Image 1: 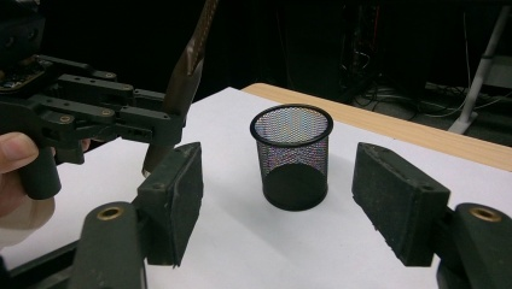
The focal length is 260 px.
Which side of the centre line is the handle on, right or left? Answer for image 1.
Left
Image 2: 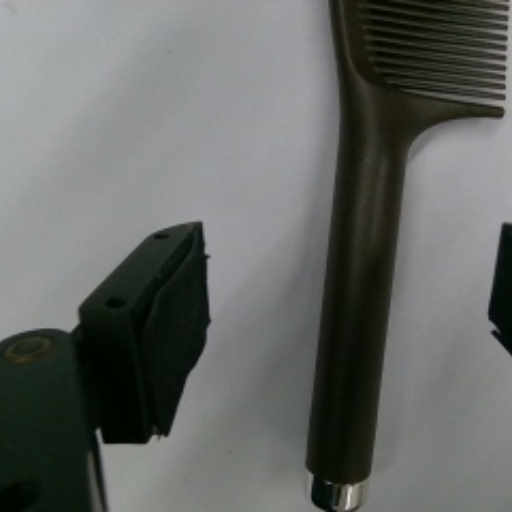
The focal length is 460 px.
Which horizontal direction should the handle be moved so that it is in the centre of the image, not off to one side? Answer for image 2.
Left
